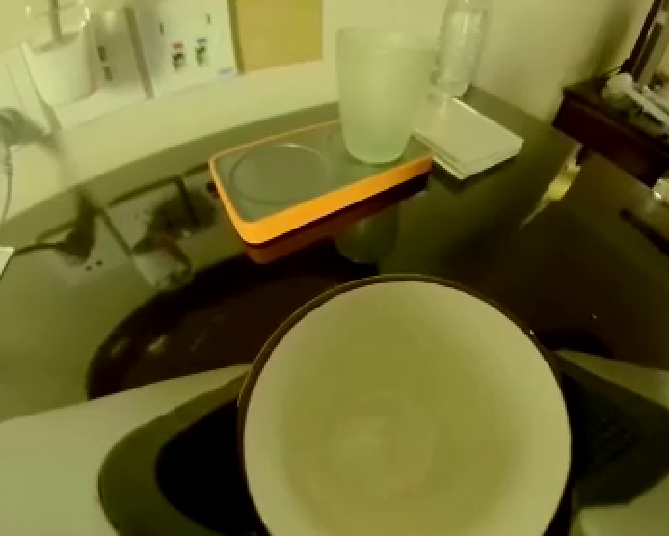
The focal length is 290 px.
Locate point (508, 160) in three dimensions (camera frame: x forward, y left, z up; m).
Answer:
(0.273, -0.193, 0.118)

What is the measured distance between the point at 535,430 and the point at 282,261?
171 millimetres

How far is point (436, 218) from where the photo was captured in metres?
0.224

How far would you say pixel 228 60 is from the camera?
0.842 ft

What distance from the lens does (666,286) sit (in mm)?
164

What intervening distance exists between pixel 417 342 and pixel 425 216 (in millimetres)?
159

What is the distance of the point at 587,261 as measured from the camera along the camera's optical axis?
190mm

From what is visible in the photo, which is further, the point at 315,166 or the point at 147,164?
the point at 147,164

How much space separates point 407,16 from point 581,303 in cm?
41.6

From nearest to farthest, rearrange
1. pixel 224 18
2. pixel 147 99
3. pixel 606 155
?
pixel 224 18 → pixel 147 99 → pixel 606 155

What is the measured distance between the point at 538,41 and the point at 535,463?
34.20 inches

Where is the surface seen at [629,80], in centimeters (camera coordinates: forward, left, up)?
(53.2, -98.0, 61.5)

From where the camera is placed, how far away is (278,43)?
0.269 m

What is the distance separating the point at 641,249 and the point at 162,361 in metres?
0.403

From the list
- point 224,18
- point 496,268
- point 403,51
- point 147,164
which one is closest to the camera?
point 403,51

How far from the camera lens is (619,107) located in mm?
597

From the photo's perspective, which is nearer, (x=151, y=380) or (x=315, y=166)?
(x=151, y=380)

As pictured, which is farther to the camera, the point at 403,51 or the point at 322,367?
the point at 403,51

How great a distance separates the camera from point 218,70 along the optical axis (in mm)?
260

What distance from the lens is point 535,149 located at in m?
0.291

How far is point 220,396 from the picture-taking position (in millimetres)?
78

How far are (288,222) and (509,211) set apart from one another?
19.2cm

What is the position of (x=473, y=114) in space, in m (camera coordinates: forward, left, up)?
(0.303, -0.170, 0.192)
